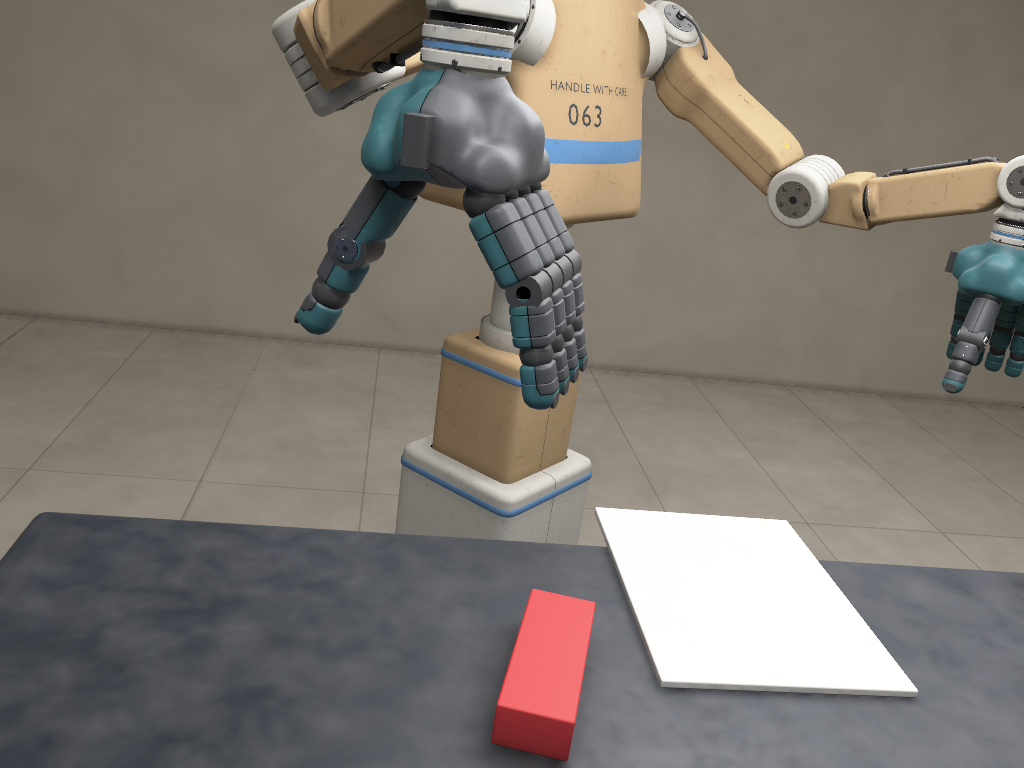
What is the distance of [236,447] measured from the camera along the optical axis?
3.003 meters

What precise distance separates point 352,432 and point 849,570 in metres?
2.498

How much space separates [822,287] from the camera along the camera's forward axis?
13.965 ft

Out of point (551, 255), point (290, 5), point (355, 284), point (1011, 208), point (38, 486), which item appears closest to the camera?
point (551, 255)

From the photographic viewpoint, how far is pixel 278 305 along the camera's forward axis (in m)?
4.019

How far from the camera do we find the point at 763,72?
3.867 meters

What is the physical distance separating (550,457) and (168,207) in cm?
287.4

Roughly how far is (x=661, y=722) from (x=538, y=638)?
4.32 inches

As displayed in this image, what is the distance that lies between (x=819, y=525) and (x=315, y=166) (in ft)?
8.169

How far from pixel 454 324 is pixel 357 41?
346.6 cm

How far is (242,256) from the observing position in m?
3.924

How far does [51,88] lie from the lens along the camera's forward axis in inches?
141.87

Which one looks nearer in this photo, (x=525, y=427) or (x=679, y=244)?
(x=525, y=427)

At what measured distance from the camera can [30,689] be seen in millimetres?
612

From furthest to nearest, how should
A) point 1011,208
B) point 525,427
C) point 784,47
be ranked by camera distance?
point 784,47 → point 525,427 → point 1011,208

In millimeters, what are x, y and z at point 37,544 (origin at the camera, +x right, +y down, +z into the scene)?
(-412, 139, 772)

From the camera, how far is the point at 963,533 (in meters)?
3.125

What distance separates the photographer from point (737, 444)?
3620 mm

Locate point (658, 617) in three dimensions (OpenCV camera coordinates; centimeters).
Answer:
(12.8, 20.5, 77.9)

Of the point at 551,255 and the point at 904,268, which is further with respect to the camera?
the point at 904,268

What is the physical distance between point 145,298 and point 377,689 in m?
3.676

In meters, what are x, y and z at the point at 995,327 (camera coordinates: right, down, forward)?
(0.724, -0.085, 1.333)

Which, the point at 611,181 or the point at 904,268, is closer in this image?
the point at 611,181
